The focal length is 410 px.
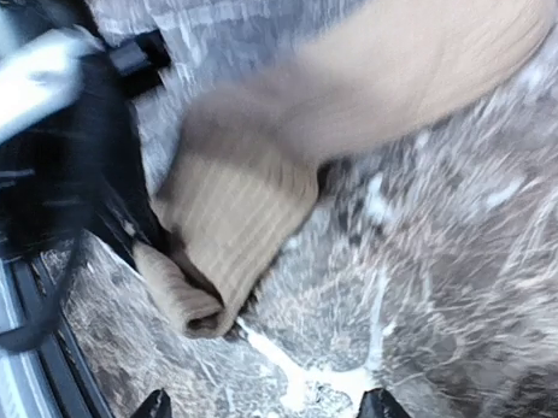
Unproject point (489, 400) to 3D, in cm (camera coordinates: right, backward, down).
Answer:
(6.7, -11.0, 6.1)

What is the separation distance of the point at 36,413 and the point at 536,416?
0.293 meters

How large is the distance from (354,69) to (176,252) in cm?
11.9

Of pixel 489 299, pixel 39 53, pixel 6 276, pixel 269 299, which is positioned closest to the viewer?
pixel 39 53

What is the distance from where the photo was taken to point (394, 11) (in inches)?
6.92

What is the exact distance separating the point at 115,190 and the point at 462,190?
13.5cm

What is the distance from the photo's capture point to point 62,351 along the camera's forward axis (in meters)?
0.240

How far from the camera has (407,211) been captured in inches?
5.74

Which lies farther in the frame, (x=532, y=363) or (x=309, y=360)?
(x=309, y=360)

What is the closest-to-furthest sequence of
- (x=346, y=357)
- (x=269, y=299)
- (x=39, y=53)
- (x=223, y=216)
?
(x=39, y=53), (x=346, y=357), (x=269, y=299), (x=223, y=216)

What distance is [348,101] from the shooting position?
0.175m

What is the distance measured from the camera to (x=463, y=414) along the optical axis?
0.113 meters

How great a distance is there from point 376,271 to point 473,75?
86 millimetres

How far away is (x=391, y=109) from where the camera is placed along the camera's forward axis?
0.162 m

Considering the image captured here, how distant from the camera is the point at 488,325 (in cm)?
11.8

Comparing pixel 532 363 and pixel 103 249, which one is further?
pixel 103 249

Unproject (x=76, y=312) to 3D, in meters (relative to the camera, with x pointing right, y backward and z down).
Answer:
(-0.131, -0.241, 0.068)

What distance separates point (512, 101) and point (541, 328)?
0.081m

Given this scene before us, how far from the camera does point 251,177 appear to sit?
0.186 m

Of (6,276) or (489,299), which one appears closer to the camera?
(489,299)

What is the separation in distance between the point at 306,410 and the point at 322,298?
0.043 meters

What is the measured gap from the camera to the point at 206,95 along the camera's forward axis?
22.6 centimetres

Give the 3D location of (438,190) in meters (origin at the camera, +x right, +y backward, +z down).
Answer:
(0.057, -0.141, -0.006)
